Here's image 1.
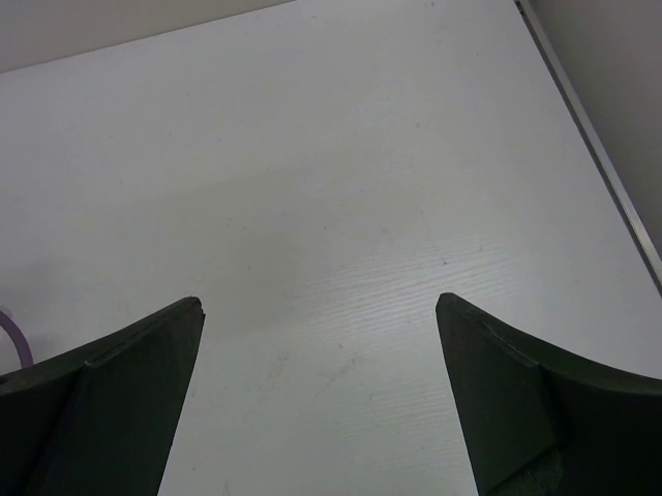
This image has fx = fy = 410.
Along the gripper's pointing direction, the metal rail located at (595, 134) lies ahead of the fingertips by twenty-nine centimetres.
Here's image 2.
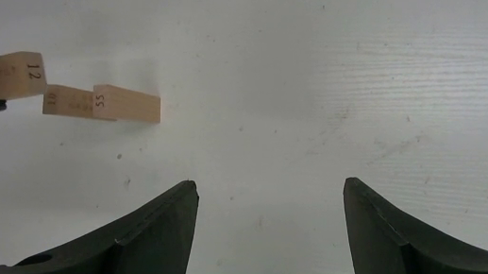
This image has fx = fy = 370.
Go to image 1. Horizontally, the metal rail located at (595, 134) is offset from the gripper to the right.
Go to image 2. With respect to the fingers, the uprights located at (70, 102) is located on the left.
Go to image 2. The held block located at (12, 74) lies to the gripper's left.
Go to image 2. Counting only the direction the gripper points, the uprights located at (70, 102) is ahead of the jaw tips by fourteen centimetres.
